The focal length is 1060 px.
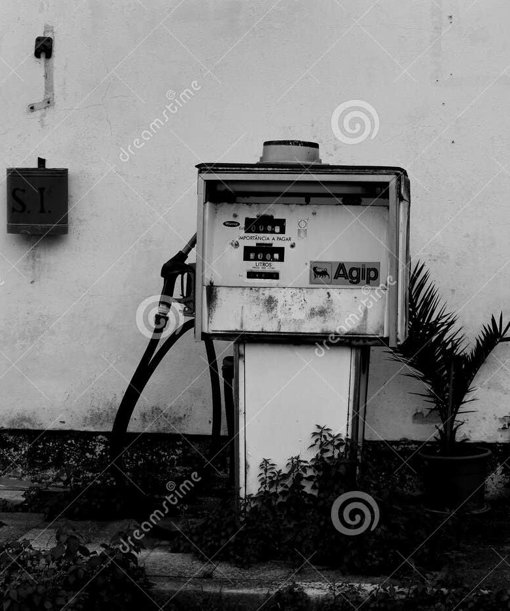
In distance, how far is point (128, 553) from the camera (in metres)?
4.86

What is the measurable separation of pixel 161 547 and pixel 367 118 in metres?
3.05

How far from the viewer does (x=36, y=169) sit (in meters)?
7.08

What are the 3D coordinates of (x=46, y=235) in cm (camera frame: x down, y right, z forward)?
(-48, -142, 720)

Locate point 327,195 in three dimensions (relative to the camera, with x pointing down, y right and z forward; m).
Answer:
(-0.57, 0.38, 5.47)

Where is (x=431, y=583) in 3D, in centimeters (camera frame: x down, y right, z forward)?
(127, 81, 496)

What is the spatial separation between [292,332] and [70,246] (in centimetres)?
229

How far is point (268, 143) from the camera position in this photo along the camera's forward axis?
18.3ft

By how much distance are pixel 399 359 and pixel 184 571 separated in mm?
2116

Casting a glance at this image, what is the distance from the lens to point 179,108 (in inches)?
277

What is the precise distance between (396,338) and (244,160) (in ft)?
7.33

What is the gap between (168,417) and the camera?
23.4 ft

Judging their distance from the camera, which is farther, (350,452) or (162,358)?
(162,358)

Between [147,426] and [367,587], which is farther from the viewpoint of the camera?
[147,426]

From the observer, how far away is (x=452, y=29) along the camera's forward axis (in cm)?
676

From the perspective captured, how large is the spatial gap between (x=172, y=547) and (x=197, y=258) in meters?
1.48

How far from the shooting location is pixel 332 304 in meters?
5.49

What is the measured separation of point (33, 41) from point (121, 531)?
11.2ft

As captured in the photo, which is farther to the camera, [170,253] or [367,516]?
[170,253]

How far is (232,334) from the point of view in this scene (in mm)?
5581

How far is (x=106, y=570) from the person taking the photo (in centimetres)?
476
